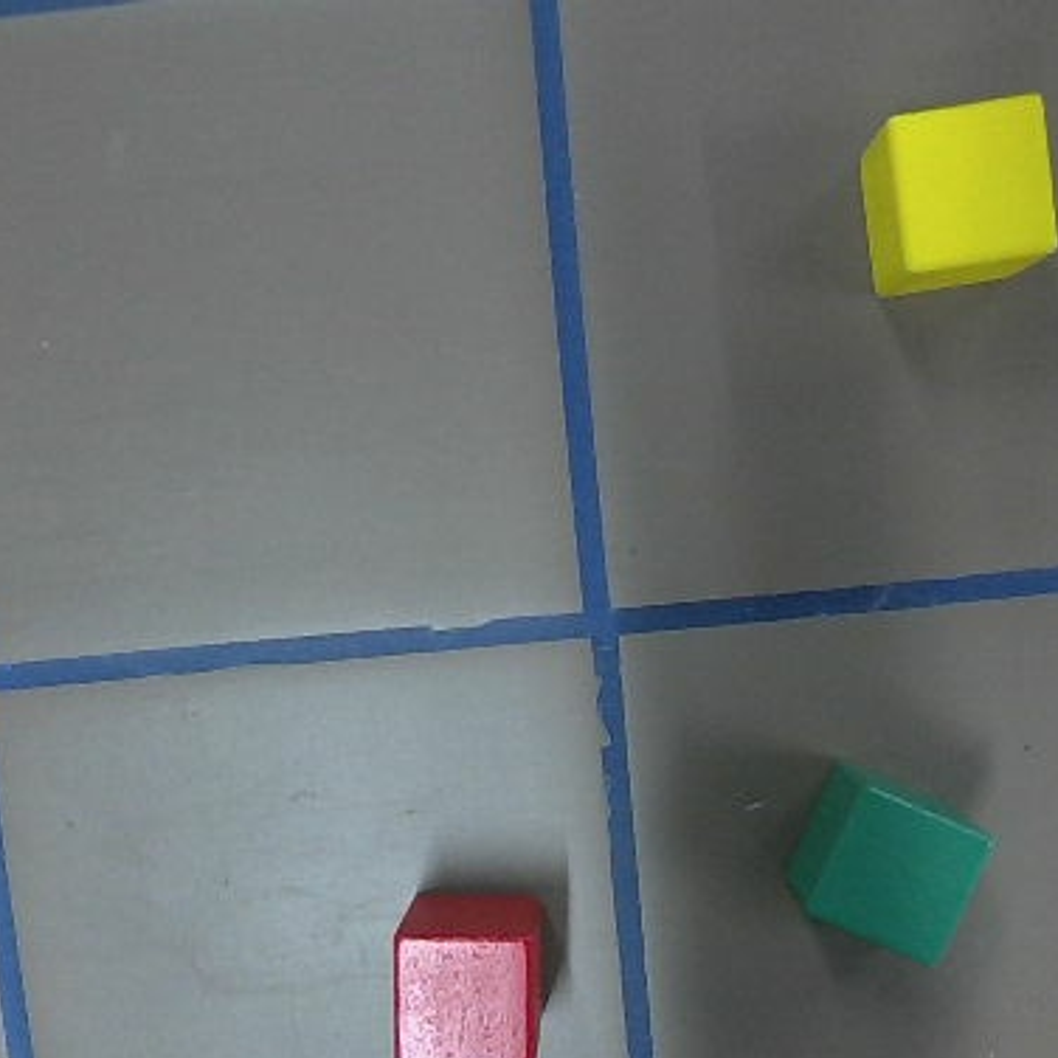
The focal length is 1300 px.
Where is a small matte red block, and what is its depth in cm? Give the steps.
Position in the image: (468, 949)
Edge pixels: (395, 982), (541, 982)
Size in the image = 541 - 395 = 146 px
Real size: about 5.0 cm
Depth = focal length * real size / size in the image = 1300 * 5.0 / 146 = 44.5 cm
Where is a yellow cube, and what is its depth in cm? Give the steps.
Position in the image: (960, 209)
Edge pixels: (865, 210), (1051, 180)
Size in the image = sqrt((1051 - 865)^2 + (210 - 180)^2) = 188 px
Real size: about 6.1 cm
Depth = focal length * real size / size in the image = 1300 * 6.1 / 188 = 42.2 cm
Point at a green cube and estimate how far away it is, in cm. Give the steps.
Position in the image: (884, 870)
Edge pixels: (857, 931), (919, 796)
Size in the image = sqrt((919 - 857)^2 + (931 - 796)^2) = 149 px
Real size: about 5.1 cm
Depth = focal length * real size / size in the image = 1300 * 5.1 / 149 = 44.5 cm
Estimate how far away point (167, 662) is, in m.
0.488
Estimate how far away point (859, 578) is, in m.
0.480
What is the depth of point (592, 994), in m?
0.502
